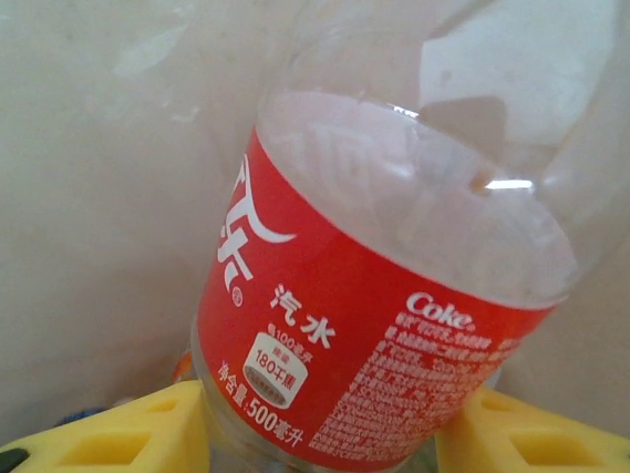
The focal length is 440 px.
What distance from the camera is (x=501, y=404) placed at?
0.08 metres

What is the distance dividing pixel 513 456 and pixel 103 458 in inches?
2.55

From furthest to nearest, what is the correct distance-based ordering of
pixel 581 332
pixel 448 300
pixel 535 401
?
pixel 581 332 > pixel 535 401 > pixel 448 300

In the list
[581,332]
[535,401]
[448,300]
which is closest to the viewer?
[448,300]

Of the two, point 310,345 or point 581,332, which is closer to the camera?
point 310,345

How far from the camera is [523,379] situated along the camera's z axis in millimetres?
329

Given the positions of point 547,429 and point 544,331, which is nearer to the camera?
point 547,429

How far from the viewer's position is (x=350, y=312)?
0.203 feet

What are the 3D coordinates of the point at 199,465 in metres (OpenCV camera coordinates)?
(-0.022, 0.043, 0.081)

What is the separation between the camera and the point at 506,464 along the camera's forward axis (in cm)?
6.0

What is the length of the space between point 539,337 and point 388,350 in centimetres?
33.3

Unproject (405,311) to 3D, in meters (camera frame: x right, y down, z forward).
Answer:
(0.013, 0.011, 0.061)

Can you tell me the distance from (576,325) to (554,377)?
1.91 inches

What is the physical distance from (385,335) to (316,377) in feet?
0.04

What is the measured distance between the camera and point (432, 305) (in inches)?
2.38

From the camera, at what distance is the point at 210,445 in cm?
8.6

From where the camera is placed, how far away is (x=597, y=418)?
312 mm

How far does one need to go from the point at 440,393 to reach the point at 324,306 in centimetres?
2.7

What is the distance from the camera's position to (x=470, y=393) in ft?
0.26

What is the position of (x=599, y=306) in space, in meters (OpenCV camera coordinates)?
(0.233, 0.057, 0.351)

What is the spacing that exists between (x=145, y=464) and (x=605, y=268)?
15.61 inches

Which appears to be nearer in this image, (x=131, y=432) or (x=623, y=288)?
(x=131, y=432)

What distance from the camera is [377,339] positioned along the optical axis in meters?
0.06
